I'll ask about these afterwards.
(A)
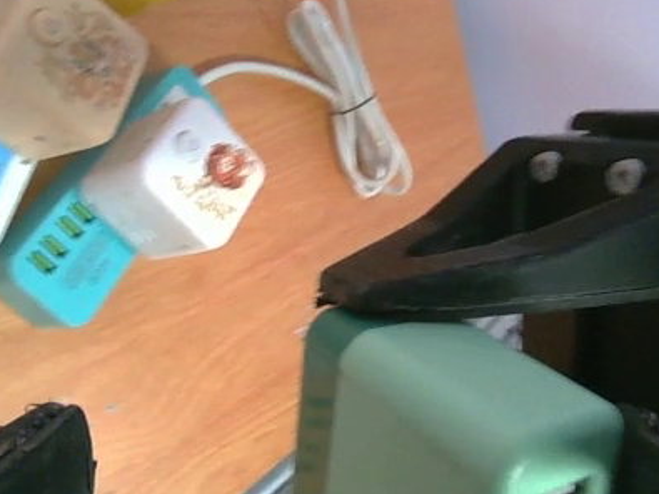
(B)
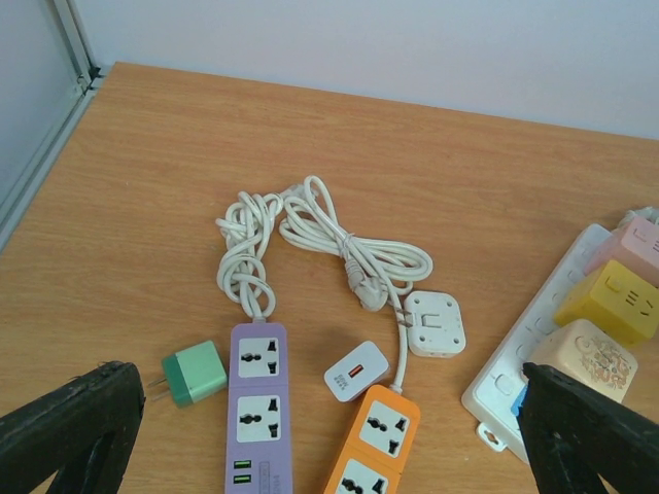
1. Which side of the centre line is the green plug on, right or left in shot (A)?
Right
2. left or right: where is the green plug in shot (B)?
Left
